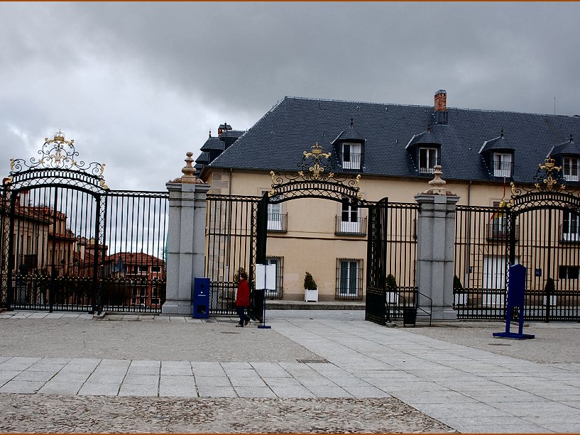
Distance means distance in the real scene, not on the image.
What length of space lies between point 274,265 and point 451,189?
21.5 m

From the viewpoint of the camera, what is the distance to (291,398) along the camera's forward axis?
307 inches

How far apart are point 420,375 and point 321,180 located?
915 cm

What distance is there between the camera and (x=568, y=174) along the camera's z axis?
37727 mm

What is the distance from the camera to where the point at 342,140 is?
3585 cm

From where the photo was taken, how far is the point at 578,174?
37.6 meters

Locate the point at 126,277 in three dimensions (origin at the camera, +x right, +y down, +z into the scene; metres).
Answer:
(-4.18, 1.52, 17.29)

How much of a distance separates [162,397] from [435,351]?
21.3 feet

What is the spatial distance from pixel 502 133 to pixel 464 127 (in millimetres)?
2279

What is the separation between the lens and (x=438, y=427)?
21.4ft

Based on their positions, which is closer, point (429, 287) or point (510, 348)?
point (510, 348)

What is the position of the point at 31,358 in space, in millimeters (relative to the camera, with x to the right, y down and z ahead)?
(-3745, 2047, 9826)

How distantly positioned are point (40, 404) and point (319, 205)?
28.1m

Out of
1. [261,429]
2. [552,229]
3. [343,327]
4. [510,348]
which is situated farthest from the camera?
[552,229]

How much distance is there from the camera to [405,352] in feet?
40.3

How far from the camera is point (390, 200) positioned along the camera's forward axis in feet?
117

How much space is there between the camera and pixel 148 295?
757 inches

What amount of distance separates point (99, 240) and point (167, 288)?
7.00 ft

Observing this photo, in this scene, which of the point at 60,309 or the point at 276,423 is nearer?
the point at 276,423

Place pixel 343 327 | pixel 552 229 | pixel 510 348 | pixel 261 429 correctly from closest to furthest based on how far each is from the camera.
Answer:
1. pixel 261 429
2. pixel 510 348
3. pixel 343 327
4. pixel 552 229

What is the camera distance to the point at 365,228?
115ft

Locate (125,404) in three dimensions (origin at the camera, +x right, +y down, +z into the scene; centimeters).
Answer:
(-173, 196, 712)

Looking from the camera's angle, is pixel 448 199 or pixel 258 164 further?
pixel 258 164
